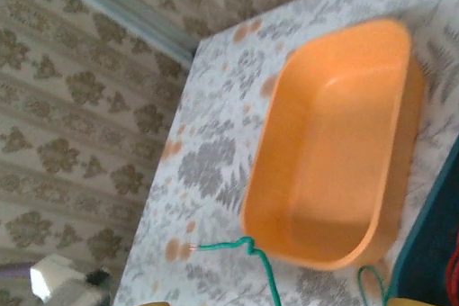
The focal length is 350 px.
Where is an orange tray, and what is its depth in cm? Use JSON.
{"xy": [336, 131], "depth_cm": 41.0}
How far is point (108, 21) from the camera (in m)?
0.696
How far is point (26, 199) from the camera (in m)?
0.614
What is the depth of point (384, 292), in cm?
31.5
